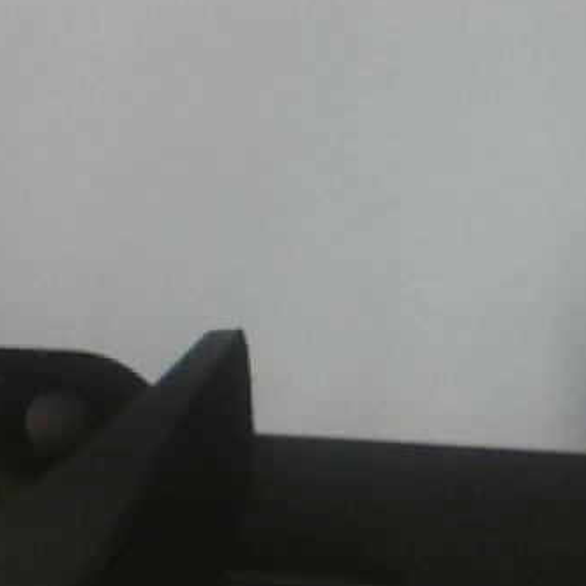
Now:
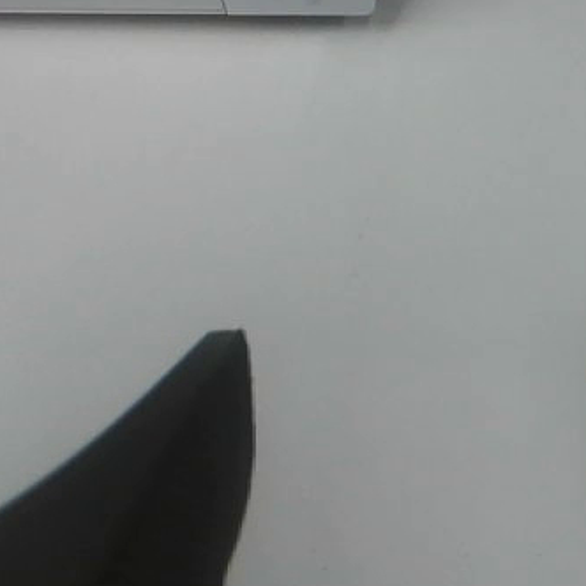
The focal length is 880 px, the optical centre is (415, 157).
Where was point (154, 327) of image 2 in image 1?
[86, 69]
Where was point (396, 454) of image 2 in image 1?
[383, 207]
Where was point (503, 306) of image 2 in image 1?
[503, 24]
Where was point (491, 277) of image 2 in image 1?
out of view
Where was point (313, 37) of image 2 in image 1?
out of view
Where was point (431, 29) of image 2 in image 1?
out of view
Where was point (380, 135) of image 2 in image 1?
out of view
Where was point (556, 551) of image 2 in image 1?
[565, 303]
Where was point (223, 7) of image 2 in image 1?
out of view
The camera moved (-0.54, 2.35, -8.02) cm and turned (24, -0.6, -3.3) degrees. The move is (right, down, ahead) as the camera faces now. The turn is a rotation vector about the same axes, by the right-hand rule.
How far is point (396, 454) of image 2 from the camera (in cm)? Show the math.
Match in image 1: (383, 207)
Lens distortion: small
With the camera's turn undone = (383, 207) rotated by (-24, 0.6, 3.3) degrees = (374, 608)
Disparity in y = 608 - 454 = 154 px
Pixels from centre = 608 - 157 = 451 px
Depth = (focal length × move down - pixels from centre × move ahead) / disparity = (880 × 2.35 - 451 × (-8.02)) / 154 = (2068 - (-3617.02)) / 154 = 5685.02 / 154 = 36.9 cm
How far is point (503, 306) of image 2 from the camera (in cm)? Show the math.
Match in image 1: (503, 24)
Lens distortion: small
With the camera's turn undone = (503, 24) rotated by (-24, 0.6, 3.3) degrees = (512, 405)
Disparity in y = 405 - 306 = 99 px
Pixels from centre = 405 - 157 = 248 px
Depth = (focal length × move down - pixels from centre × move ahead) / disparity = (880 × 2.35 - 248 × (-8.02)) / 99 = (2068 - (-1988.96)) / 99 = 4056.96 / 99 = 41.0 cm
